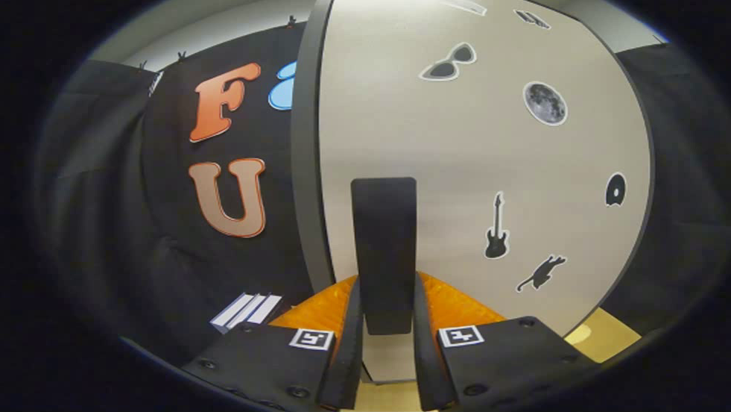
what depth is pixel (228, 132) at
Roughly 79.4 cm
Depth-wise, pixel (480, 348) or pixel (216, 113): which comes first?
Pixel (480, 348)
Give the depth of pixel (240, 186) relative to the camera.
Roughly 79.2 cm
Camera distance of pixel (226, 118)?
Roughly 79.3 cm
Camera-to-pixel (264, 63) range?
Roughly 77.3 cm
